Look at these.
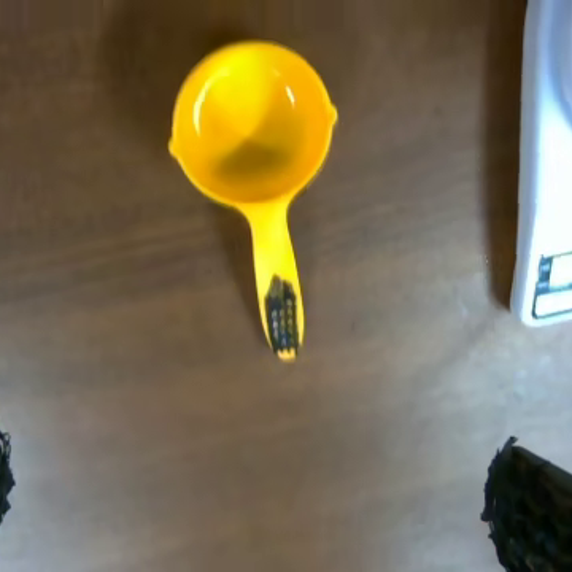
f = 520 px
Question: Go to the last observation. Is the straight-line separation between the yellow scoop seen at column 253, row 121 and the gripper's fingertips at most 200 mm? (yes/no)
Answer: yes

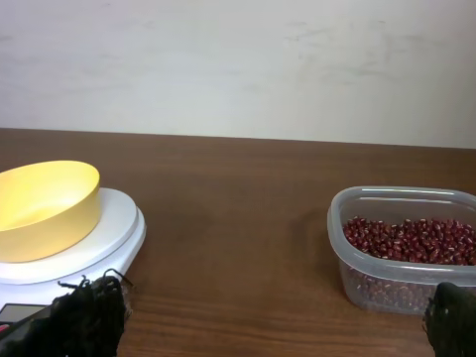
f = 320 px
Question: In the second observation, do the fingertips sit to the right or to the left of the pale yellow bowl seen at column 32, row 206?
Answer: right

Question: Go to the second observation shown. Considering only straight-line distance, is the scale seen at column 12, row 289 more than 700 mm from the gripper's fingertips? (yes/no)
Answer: no

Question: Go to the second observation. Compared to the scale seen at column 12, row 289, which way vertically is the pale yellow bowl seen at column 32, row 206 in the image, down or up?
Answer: up

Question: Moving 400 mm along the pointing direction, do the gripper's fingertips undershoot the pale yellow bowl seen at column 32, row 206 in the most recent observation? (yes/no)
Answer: no

